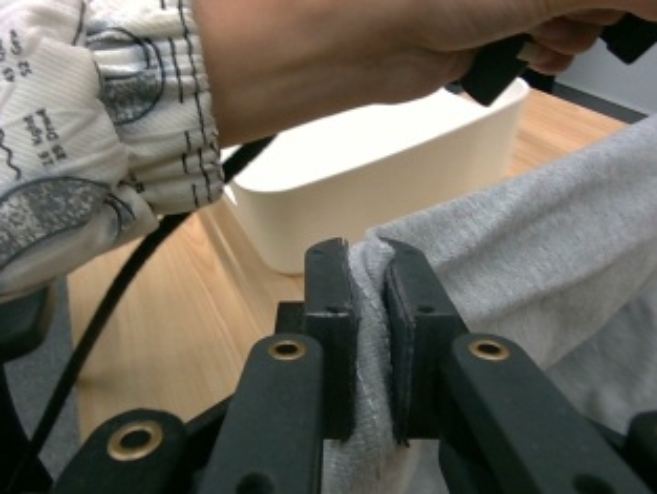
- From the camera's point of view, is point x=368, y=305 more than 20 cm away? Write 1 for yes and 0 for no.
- 0
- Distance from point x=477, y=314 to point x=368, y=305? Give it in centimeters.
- roughly 4 cm
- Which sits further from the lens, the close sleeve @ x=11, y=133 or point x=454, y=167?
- Farther: point x=454, y=167
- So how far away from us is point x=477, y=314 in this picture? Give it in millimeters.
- Maybe 122 mm.
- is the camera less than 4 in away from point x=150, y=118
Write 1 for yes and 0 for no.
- 0
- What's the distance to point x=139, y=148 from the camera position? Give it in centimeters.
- Roughly 16 cm.
